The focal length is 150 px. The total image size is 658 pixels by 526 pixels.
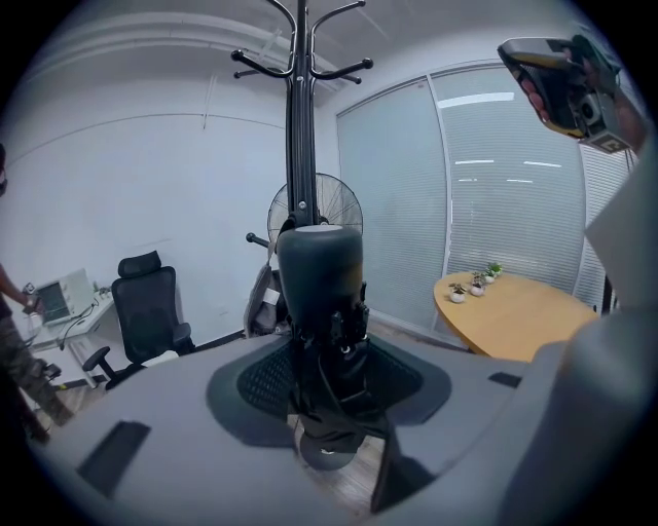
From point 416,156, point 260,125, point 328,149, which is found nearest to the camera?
point 416,156

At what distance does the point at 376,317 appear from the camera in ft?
5.440

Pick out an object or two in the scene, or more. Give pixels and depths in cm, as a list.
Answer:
- coat stand [300, 155]: 22.0 cm

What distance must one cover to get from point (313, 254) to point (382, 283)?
1607 millimetres

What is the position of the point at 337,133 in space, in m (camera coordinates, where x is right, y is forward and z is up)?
(0.102, 1.515, 1.506)

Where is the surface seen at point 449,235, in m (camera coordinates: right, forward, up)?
(0.936, 1.012, 0.191)

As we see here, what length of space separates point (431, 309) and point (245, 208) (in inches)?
76.07

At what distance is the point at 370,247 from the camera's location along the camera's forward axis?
5.166 feet

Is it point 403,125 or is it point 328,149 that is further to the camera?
point 328,149

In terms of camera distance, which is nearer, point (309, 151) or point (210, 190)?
point (309, 151)

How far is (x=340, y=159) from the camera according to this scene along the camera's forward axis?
158.2 centimetres

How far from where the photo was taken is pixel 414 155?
3.424 feet

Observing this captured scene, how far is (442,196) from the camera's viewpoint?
3.238 feet

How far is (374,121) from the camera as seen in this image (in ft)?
3.867

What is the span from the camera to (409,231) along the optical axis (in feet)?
4.093

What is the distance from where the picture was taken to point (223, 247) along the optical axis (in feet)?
3.865

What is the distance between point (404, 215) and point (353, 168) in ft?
2.467

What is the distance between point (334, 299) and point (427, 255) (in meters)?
1.375
